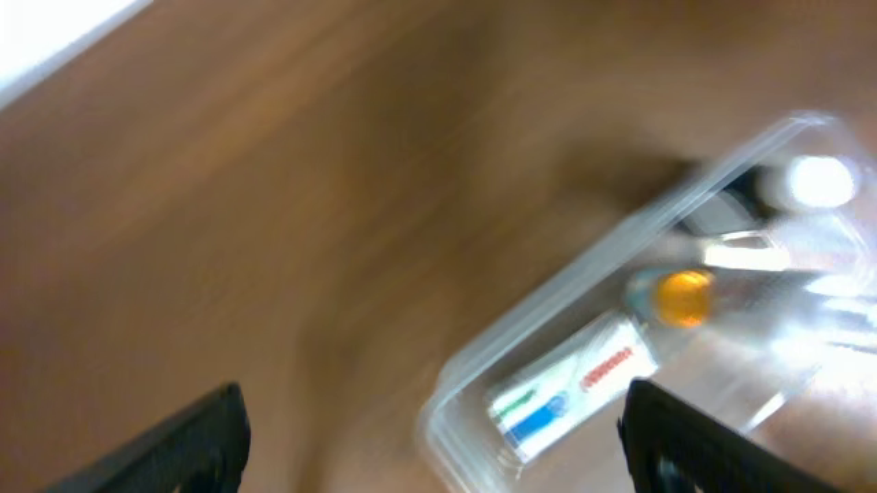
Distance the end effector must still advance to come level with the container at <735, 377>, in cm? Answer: 21.3 centimetres
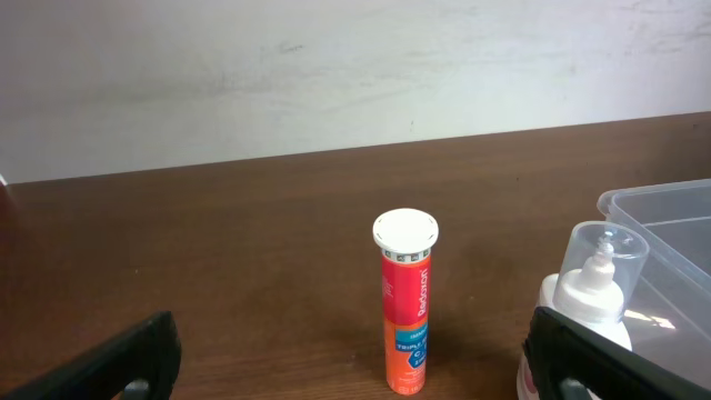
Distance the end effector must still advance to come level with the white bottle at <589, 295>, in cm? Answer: 7.5 centimetres
